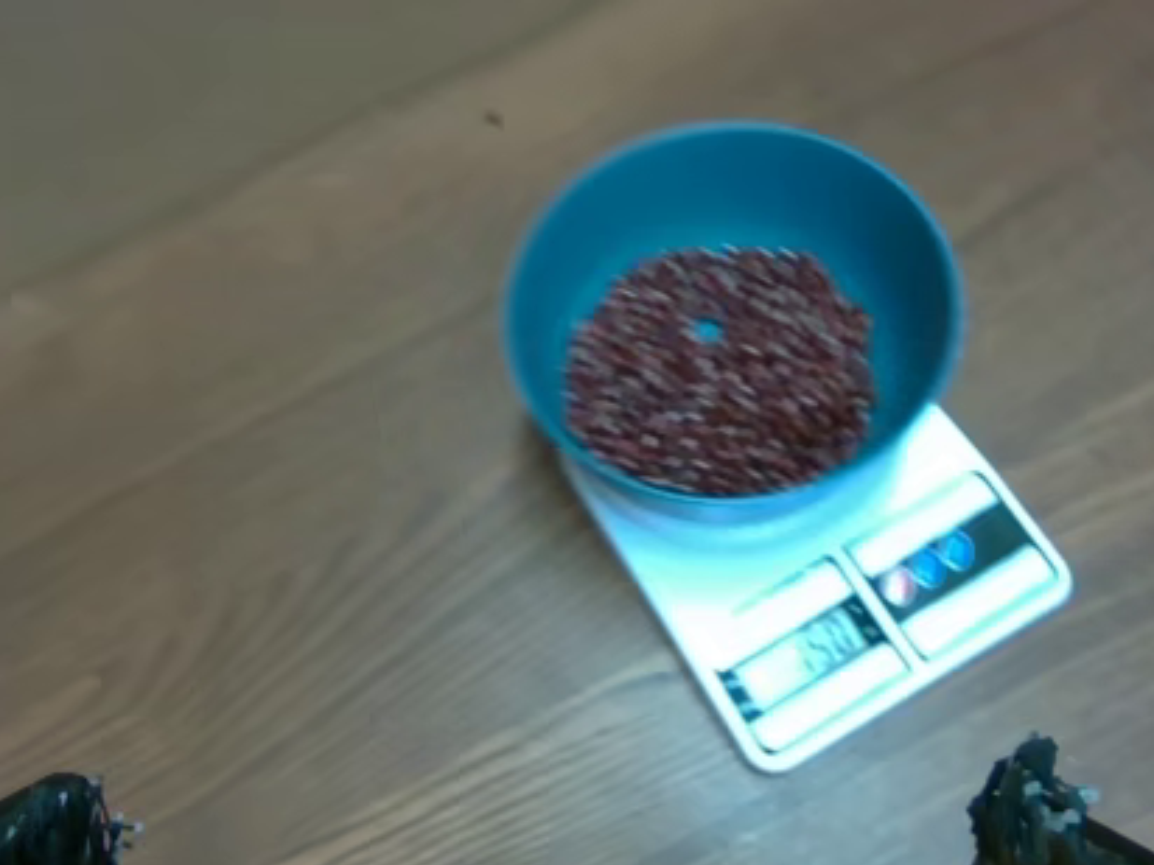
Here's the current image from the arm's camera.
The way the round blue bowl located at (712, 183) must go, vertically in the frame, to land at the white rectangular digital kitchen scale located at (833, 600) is down.
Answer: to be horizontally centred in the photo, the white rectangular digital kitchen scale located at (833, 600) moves left.
